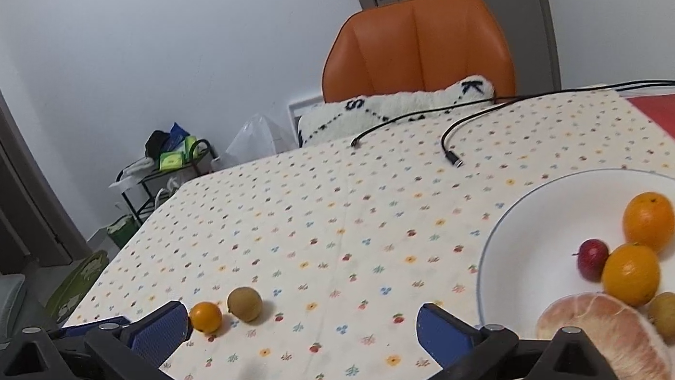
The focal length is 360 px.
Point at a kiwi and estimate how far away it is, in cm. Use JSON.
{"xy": [244, 305], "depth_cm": 25.3}
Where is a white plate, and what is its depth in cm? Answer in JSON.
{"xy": [526, 214], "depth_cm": 19.5}
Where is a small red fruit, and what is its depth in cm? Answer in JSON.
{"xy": [594, 257], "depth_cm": 15.6}
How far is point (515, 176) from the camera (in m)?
0.281
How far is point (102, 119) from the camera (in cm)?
198.4
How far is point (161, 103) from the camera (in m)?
1.850
